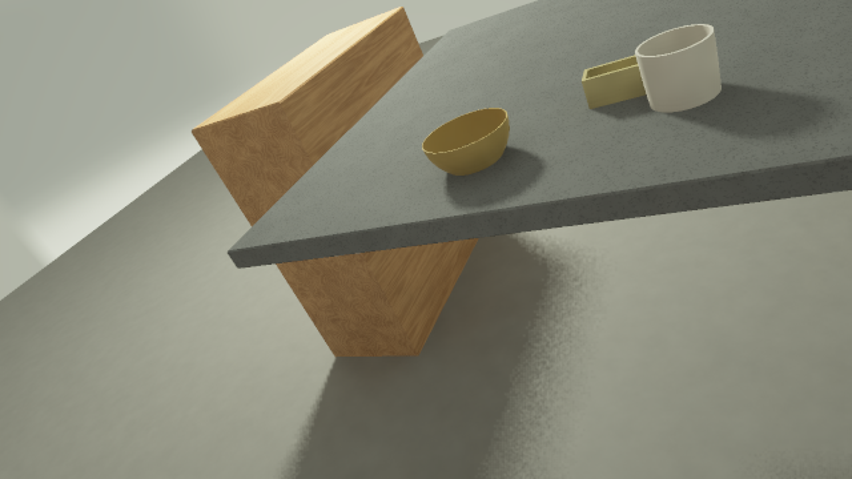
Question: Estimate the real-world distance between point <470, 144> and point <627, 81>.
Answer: 19.1 cm

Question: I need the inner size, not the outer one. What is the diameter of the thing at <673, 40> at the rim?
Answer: 6.8 cm

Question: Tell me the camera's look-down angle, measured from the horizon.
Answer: 27 deg

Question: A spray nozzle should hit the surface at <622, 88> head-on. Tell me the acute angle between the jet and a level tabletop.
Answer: 0 deg

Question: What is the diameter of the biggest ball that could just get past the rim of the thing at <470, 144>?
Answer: 10.1 cm

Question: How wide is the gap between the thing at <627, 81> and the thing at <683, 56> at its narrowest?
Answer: 0.8 cm

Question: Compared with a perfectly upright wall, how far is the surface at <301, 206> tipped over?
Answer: 90 deg

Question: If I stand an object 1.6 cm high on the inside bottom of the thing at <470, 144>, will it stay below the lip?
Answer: yes

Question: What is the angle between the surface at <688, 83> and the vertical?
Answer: 2 deg

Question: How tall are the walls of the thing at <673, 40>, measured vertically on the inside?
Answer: 5.7 cm

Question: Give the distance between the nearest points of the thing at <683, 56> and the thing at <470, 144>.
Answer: 14.3 cm

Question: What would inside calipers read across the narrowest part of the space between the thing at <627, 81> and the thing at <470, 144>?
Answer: 9.1 cm

